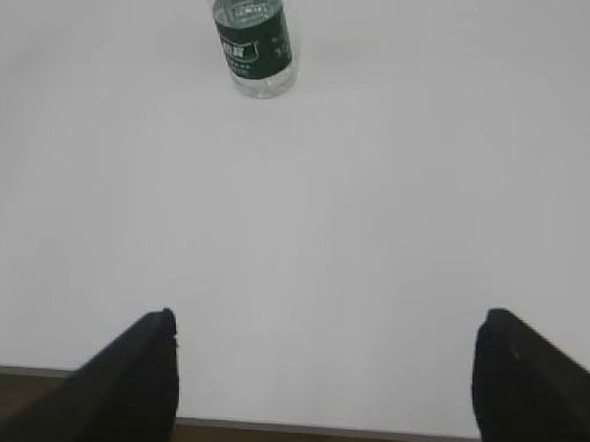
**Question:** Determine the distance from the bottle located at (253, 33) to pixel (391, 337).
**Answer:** 265mm.

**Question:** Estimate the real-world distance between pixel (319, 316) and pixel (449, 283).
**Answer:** 92mm.

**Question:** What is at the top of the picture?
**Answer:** A bottle with a green label

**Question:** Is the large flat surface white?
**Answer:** Yes, it's white

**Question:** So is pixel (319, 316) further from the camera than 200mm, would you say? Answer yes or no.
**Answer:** Yes.

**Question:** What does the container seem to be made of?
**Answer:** Clear plastic

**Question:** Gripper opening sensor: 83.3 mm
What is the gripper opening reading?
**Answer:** The gripper opening reads 83.3 mm.

